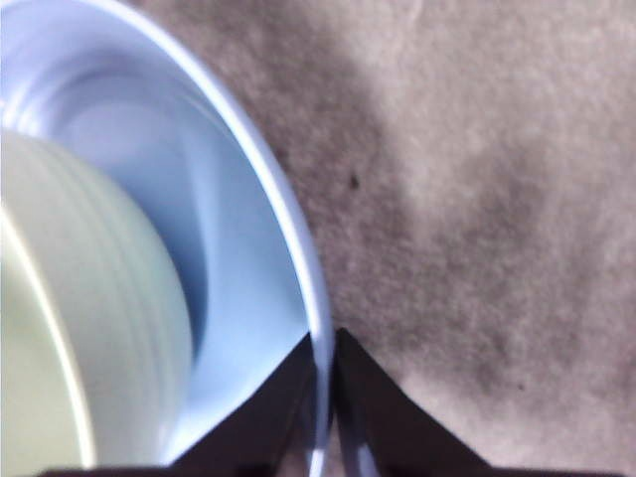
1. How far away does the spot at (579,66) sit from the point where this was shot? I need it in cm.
8.8 centimetres
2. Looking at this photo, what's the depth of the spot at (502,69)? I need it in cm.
9.6 centimetres
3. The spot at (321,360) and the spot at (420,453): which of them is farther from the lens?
the spot at (321,360)
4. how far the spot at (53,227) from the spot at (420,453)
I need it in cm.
9.1 centimetres
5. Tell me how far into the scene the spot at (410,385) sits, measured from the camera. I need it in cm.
11.8 centimetres
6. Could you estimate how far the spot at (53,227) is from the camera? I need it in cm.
10.3 centimetres
